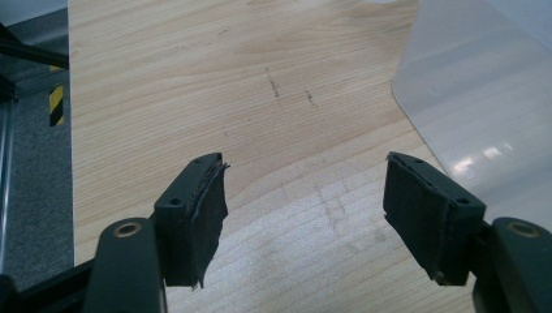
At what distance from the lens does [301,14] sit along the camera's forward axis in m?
0.238

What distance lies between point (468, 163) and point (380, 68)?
91mm

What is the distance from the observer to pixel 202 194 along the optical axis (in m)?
0.079

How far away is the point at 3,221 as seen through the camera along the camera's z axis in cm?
84.7

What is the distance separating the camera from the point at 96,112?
8.30 inches

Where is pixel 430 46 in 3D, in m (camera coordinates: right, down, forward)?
(0.079, -0.056, 0.144)

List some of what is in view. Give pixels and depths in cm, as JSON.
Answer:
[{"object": "bin wall", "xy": [483, 110], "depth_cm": 12.6}]

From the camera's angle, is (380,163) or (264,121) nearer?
(380,163)

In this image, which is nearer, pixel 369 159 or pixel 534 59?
pixel 534 59

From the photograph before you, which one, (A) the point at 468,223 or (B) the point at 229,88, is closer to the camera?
(A) the point at 468,223

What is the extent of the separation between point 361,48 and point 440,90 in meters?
0.084

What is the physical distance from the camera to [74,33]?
254 mm

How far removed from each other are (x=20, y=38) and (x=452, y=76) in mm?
1601

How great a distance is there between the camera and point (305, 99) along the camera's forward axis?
0.650 feet

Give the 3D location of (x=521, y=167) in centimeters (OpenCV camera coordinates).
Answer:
(10.4, 0.5, 11.9)

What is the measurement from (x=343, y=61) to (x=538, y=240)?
17.4 centimetres

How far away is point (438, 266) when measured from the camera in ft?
0.247

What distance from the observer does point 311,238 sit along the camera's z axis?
15.6 cm
